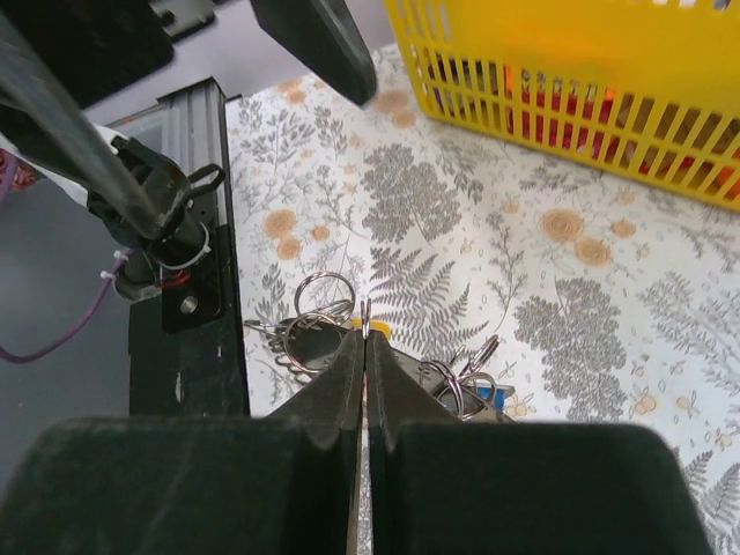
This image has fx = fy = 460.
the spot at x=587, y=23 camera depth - 33 cm
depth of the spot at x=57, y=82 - 10 cm
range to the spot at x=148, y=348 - 48 cm
